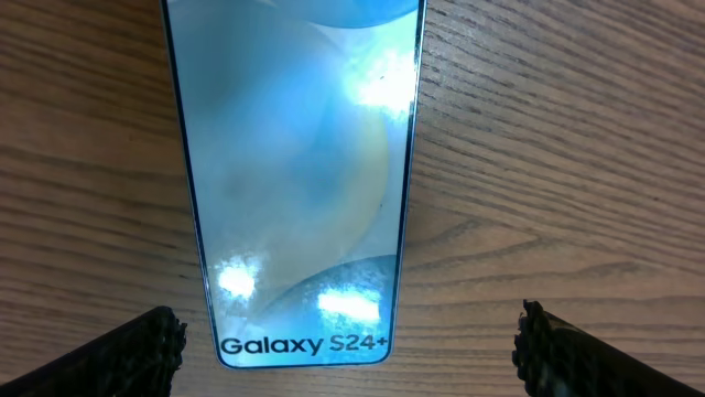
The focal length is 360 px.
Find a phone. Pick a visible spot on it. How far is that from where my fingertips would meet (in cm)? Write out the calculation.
Where the fingertips would meet: pixel (350, 326), depth ≈ 9.5 cm
Phone: pixel (294, 70), depth ≈ 10.5 cm
Forward = object depth - fingertip depth = 10.5 - 9.5 = 1.0 cm
Right of the fingertips ≈ -1.6 cm
Down from the fingertips ≈ -7.1 cm
Total distance = √(forward² + right² + down²) = √(1.0² + (-1.6)² + (-7.1)²) = 7.3 cm
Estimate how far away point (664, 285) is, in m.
0.170
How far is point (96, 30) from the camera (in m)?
0.108
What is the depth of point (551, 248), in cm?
15.5
